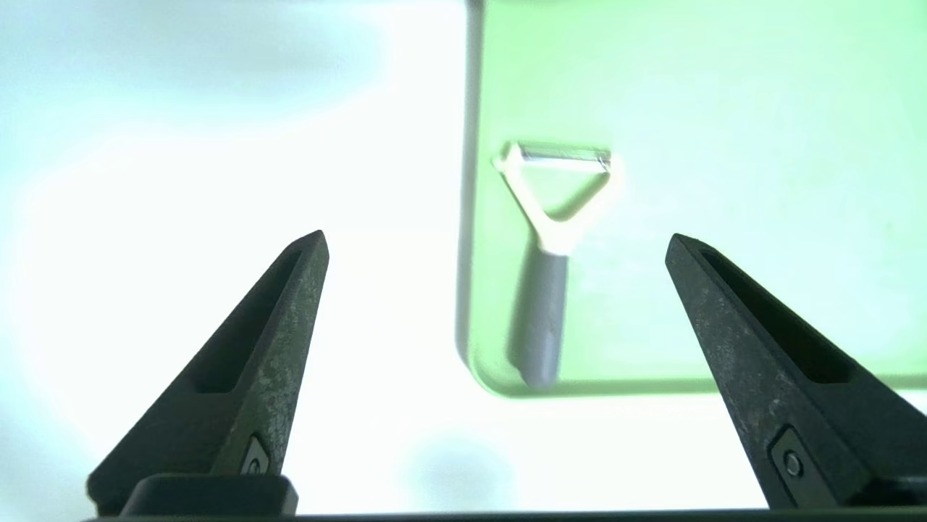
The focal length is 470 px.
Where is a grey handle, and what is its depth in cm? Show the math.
Pixel: (545, 291)
Edges: (537, 389), (548, 253)
Apparent size = sqrt((548 - 537)**2 + (389 - 253)**2) = 136 px
True size ~ 8.2 cm
Depth = focal length * true size / apparent size = 470 * 8.2 / 136 = 28.3 cm
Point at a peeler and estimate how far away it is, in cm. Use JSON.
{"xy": [542, 156], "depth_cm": 26.3}
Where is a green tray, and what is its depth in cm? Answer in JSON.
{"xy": [751, 98], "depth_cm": 26.6}
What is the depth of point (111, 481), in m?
0.060
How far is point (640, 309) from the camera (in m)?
0.295
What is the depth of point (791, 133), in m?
0.273
